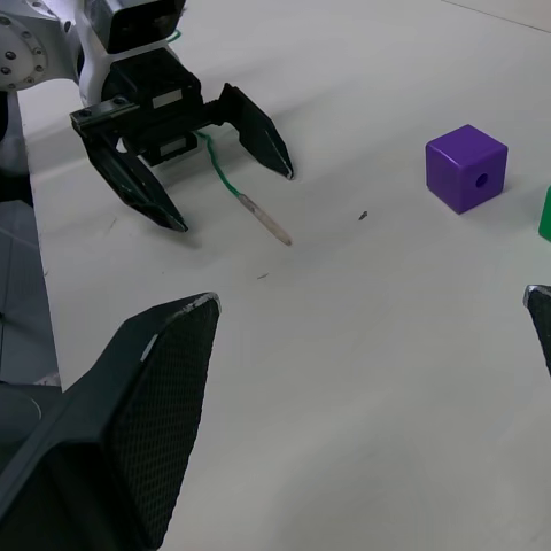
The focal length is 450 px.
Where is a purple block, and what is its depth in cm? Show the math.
Location: (466, 161)
Edges: (429, 185), (506, 147)
Apparent size = √((506 - 429)² + (185 - 147)²) = 86 px
True size ≈ 4.1 cm
Distance from the camera = focal length × true size / apparent size = 450 × 4.1 / 86 = 21.5 cm
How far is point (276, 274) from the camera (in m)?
0.221
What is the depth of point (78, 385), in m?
0.062
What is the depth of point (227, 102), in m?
0.288
